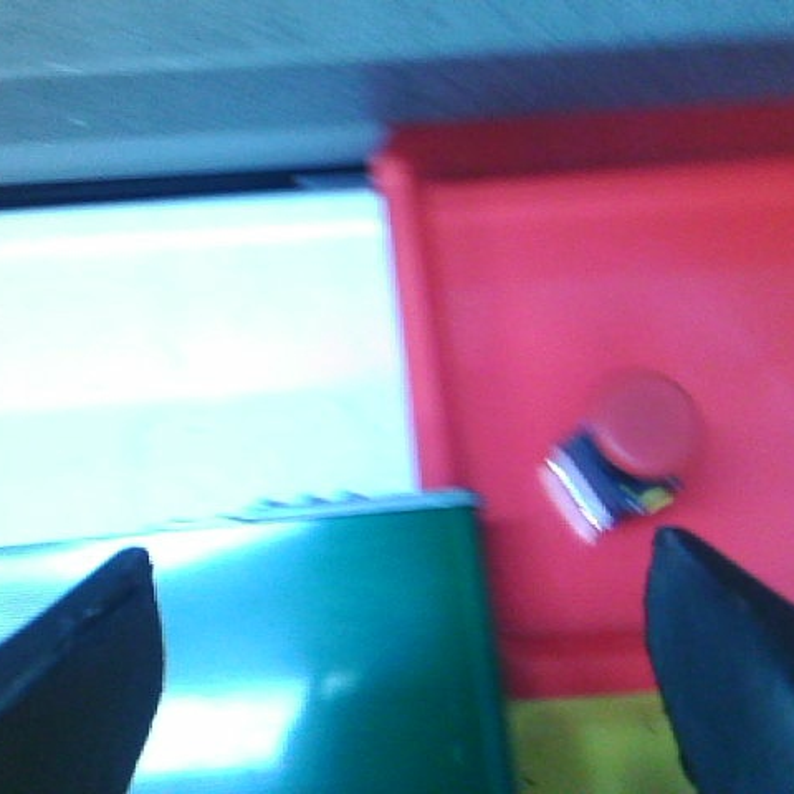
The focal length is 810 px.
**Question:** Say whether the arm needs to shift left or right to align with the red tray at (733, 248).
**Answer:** Right.

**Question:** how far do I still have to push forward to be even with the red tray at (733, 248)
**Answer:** 0.290 m.

